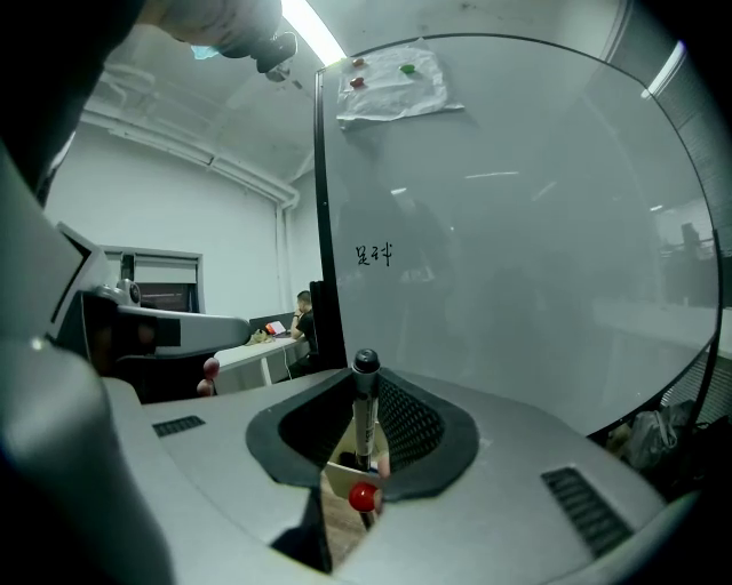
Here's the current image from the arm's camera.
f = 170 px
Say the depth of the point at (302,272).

About 8.4 feet.

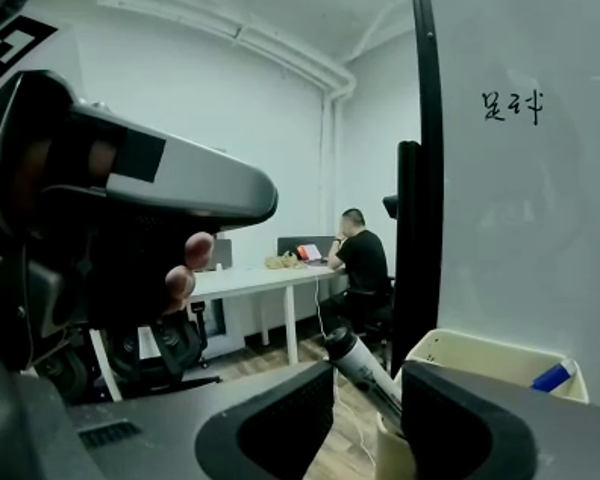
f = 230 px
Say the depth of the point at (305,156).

About 8.4 feet.

